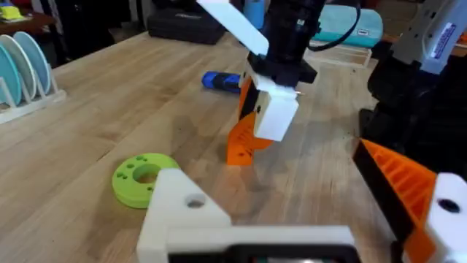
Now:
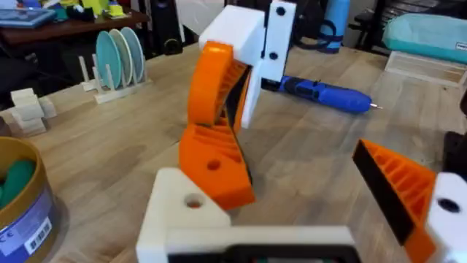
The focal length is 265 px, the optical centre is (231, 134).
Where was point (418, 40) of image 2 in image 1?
[327, 29]
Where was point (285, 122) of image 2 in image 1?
[218, 119]
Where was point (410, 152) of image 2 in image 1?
[333, 132]
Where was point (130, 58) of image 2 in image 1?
[31, 67]
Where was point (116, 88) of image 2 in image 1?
[17, 104]
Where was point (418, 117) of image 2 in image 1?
[336, 99]
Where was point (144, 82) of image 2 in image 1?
[54, 94]
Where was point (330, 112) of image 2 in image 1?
hidden
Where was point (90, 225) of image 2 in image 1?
out of view
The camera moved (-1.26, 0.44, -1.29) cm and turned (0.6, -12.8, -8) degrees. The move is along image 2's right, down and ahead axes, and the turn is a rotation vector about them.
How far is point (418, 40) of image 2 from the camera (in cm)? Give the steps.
Same point in image 1: (327, 29)
Lens distortion: small
Corrected for the turn = (327, 29) rotated by (-0.6, 12.8, 8) degrees = (417, 40)
Shift in x = 417 - 418 = -1 px, too small to triangulate
Depth by eye ≈ 68.6 cm
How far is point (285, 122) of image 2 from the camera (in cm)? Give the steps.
Same point in image 1: (218, 119)
Lens distortion: small
Corrected for the turn = (218, 119) rotated by (-0.6, 12.8, 8) degrees = (280, 124)
Shift in x = 280 - 285 = -5 px, too small to triangulate
Depth by eye ≈ 51.9 cm
